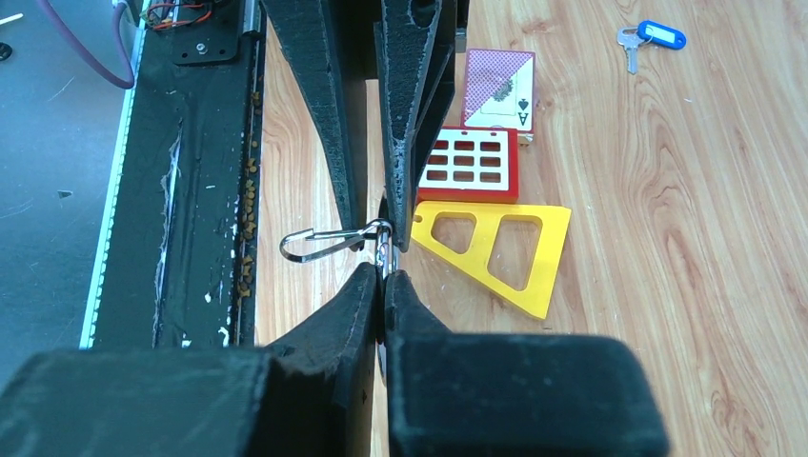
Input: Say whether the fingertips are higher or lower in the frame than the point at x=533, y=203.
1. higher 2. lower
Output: 2
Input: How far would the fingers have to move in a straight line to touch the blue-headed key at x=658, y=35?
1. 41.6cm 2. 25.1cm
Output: 1
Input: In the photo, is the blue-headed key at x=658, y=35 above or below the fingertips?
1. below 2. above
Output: 2
